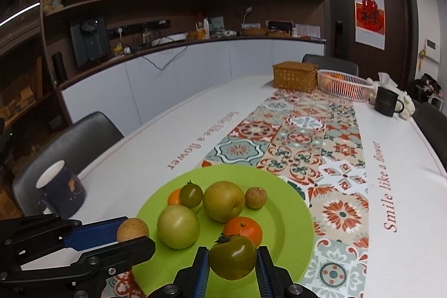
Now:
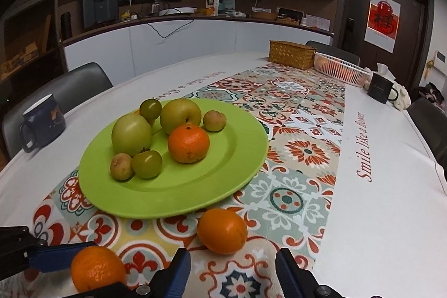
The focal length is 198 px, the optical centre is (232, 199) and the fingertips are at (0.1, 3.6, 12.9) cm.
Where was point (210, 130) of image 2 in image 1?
[252, 208]
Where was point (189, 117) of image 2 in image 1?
[236, 204]
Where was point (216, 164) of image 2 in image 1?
[271, 252]
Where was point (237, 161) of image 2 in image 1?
[291, 249]
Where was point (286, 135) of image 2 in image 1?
[321, 198]
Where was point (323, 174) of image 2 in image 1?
[358, 237]
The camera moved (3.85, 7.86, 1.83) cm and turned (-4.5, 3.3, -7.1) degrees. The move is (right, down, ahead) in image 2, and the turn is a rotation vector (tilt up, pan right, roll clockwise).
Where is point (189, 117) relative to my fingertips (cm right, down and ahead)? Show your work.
Same point in image 1: (236, 204)
Lens distortion: too large to triangulate
Estimated depth ≈ 20.0 cm
Right of the camera ≈ -4.7 cm
Down from the camera ≈ -9.0 cm
From the fingertips = (right, down, depth) − fingertips = (-4.7, -9.0, 20.0) − (0.1, 3.6, 12.9) = (-4.8, -12.6, 7.1) cm
Between the fingers? no
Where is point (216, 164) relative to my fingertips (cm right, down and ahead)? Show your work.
Same point in image 1: (271, 252)
Lens distortion: small
Without the rotation = (271, 252) rotated by (4.5, -3.3, 7.1) degrees = (253, 239)
Parallax in y = 239 − 164 = 75 px
Pixels from centre = 239 − 199 = 40 px
Depth = (focal length × move down − pixels from centre × move ahead) ÷ parallax = (198 × 7.86 − 40 × 1.83) ÷ 75 = (1556.28 − 73.2) ÷ 75 = 1483.08 ÷ 75 = 19.8 cm
Right of the camera = (x − centre x) × depth ÷ focal length = (216 − 232) × 19.8 ÷ 198 = -1.6 cm
Down from the camera = (y − centre y) × depth ÷ focal length = (164 − 199) × 19.8 ÷ 198 = -3.5 cm
From the fingertips = (right, down, depth) − fingertips = (-1.6, -3.5, 19.8) − (0.1, 3.6, 12.9) = (-1.7, -7.1, 6.9) cm
Between the fingers? no
